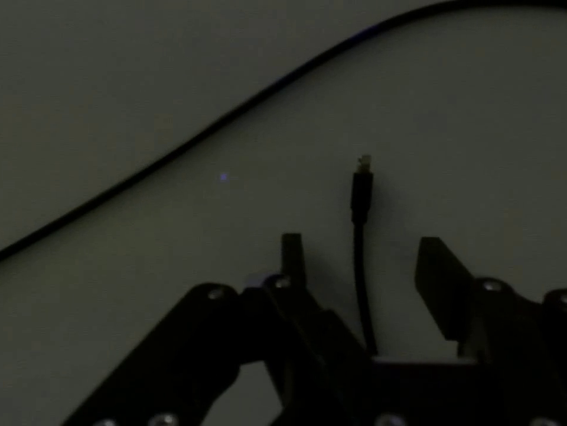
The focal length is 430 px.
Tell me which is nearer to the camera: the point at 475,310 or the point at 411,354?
the point at 475,310

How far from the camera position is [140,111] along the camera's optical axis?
0.565 ft

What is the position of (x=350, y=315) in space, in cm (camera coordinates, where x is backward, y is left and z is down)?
(-18.1, -2.8, 4.3)

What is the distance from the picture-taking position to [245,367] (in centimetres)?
18.4

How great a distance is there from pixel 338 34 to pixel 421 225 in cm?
8.4

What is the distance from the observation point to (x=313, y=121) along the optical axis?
6.85 inches

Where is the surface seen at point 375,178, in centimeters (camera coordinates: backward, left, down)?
(-17.6, -3.7, -1.4)

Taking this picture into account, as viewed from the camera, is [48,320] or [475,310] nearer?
[475,310]

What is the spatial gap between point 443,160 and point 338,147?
0.142 feet

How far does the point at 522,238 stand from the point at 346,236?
0.242ft

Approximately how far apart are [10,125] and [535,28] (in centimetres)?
21.1

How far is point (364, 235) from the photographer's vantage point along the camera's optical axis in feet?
0.58

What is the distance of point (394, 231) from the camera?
17.8 cm

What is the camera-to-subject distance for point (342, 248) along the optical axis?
179 mm

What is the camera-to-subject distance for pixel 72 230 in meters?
0.18

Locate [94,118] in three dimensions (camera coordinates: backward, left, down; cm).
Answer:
(-17.2, 7.4, -3.7)

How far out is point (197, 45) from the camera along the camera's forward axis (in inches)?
6.71

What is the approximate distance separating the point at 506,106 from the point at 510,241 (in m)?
0.06

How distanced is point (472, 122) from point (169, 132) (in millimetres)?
122

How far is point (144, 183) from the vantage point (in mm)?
175

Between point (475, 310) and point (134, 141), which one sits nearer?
point (475, 310)
